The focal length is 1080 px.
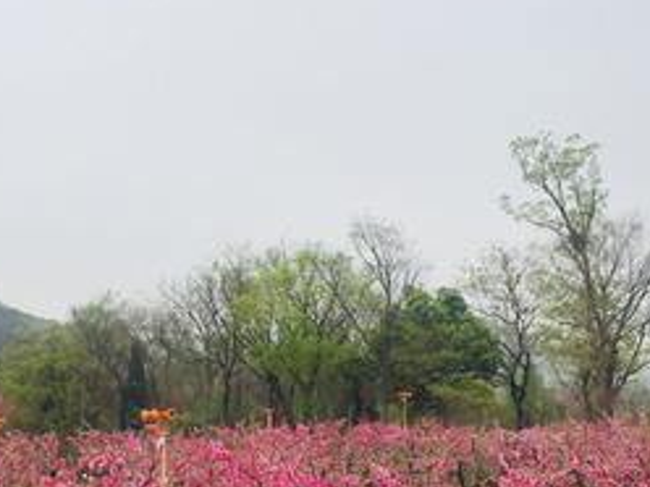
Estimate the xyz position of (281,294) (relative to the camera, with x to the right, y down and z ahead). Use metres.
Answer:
(-1.75, 2.03, 42.48)

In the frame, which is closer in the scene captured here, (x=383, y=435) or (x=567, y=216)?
(x=383, y=435)

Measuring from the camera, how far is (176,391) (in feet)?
150

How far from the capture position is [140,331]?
153 feet

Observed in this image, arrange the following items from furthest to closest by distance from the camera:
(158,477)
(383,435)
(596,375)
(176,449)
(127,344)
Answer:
(127,344)
(596,375)
(383,435)
(176,449)
(158,477)

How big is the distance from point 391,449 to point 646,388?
2614 centimetres

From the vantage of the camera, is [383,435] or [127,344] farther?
[127,344]

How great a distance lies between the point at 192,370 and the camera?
155 ft

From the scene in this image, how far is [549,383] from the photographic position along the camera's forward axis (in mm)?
46589

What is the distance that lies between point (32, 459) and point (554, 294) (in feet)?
77.4

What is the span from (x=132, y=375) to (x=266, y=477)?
96.6ft

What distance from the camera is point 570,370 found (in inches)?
1547

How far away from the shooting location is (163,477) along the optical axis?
32.5 feet

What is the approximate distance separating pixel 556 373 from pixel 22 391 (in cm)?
1932

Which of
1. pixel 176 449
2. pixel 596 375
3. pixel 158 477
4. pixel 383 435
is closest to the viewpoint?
pixel 158 477

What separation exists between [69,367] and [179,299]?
907 centimetres

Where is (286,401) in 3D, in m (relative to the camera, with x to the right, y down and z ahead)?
(-1.56, 6.36, 43.22)

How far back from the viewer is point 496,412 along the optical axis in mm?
41620

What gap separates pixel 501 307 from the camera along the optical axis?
42.3m

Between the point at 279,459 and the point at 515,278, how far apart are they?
29.6 m

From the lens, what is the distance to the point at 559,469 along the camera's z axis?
13.2 meters

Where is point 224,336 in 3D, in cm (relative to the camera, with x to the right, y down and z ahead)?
(-426, 392, 4504)
